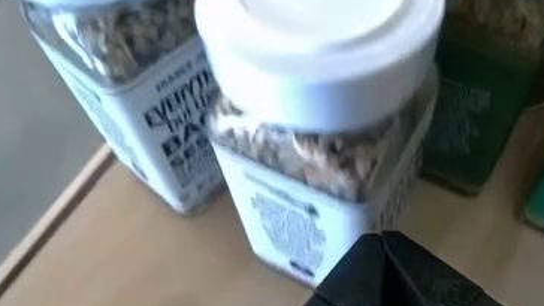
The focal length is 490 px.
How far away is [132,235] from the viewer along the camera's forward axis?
185 mm

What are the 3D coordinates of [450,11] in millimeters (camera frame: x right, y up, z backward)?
(44, 35, -116)

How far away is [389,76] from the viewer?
83 millimetres

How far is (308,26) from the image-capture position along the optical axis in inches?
3.34

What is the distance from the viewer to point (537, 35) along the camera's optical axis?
0.111 metres

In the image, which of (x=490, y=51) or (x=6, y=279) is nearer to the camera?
(x=490, y=51)

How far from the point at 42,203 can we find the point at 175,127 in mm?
1200

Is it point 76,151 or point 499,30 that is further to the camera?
point 76,151

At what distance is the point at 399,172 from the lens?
11.8cm

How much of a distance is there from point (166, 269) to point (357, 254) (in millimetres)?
104

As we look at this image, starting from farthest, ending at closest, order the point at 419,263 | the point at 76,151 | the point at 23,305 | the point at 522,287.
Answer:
the point at 76,151
the point at 23,305
the point at 522,287
the point at 419,263

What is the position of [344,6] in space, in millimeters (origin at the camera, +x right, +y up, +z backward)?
(13, 26, -86)

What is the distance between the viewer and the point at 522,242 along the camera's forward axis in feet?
0.529

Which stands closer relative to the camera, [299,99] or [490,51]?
[299,99]

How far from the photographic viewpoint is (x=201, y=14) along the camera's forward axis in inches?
3.56

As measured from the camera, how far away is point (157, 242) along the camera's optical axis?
181 millimetres

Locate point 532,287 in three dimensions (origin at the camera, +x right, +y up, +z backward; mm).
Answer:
(88, -45, -152)

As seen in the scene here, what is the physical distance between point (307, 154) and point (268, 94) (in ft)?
0.062

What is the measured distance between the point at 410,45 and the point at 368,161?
27mm

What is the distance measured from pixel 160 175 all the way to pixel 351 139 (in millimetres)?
79

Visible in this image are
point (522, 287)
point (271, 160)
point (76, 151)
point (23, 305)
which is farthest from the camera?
point (76, 151)

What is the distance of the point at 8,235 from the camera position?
1.186 m

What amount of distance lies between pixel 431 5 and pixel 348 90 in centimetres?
2.3
